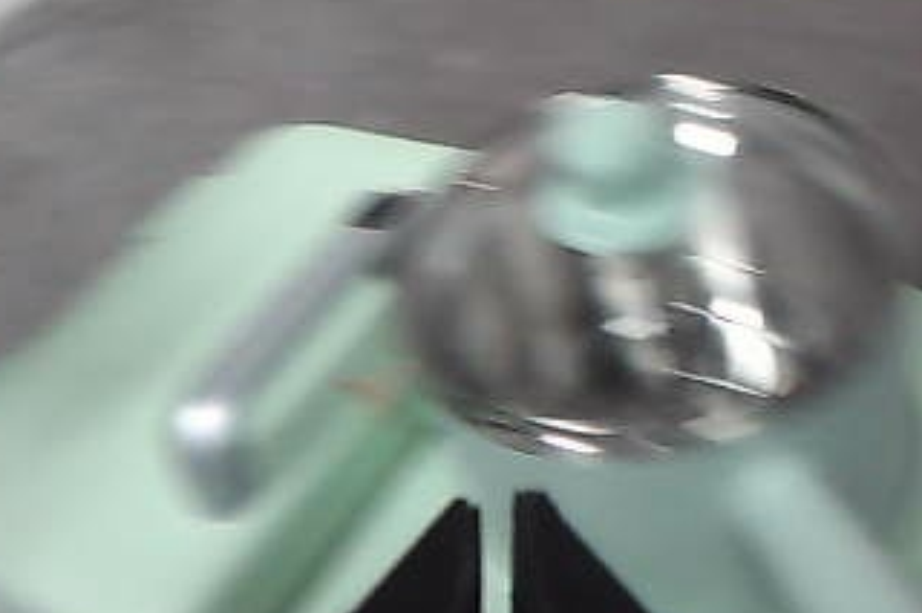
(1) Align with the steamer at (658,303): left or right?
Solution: Right.
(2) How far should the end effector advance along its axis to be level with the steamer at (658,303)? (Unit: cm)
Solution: Approx. 26.4 centimetres.
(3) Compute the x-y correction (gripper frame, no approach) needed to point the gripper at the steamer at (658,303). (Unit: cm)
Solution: Right 5.2 centimetres / down 9.6 centimetres.
